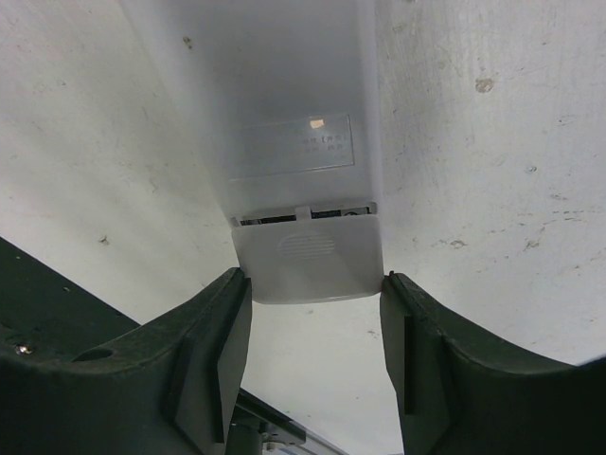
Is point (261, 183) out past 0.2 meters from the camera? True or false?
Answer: false
